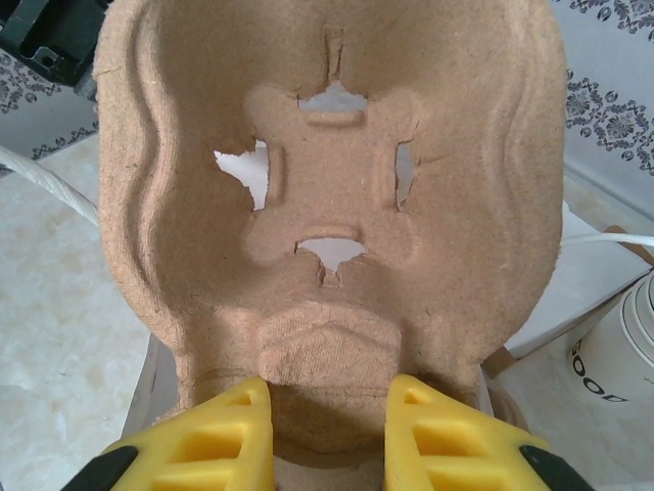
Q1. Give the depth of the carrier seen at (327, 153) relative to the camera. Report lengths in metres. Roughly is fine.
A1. 0.13 m

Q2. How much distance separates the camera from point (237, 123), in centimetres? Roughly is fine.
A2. 12 cm

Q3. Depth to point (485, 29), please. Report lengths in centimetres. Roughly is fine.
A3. 9 cm

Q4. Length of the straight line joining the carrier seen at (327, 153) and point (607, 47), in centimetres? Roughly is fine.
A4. 52 cm

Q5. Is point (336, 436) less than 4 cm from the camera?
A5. No

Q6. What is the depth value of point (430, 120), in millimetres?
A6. 119 mm

